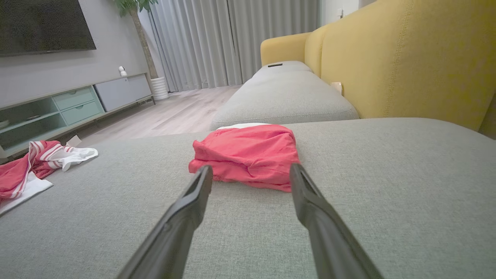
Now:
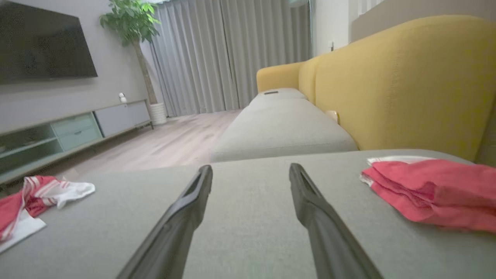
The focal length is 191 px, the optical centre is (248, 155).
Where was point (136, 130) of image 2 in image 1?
[138, 105]
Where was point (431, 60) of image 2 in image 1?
[441, 23]
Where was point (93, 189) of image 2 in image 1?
[96, 153]
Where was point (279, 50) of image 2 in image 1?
[285, 21]
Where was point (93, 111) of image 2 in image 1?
[93, 84]
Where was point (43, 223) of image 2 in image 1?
[50, 183]
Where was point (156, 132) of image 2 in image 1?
[158, 107]
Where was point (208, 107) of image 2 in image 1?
[210, 81]
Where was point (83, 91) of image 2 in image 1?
[82, 64]
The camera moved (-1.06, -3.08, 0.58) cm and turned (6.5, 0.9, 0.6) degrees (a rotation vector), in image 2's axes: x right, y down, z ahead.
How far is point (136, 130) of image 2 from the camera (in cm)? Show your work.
Match in image 1: (138, 105)
Lens distortion: small
Corrected for the turn = (138, 105) rotated by (-6.5, -0.9, -0.6) degrees = (136, 128)
Disparity in y = 128 − 130 = -2 px, too small to triangulate
Depth ≈ 327.0 cm
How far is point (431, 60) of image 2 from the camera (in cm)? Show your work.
Match in image 1: (441, 23)
Lens distortion: too large to triangulate
Depth ≈ 47.0 cm
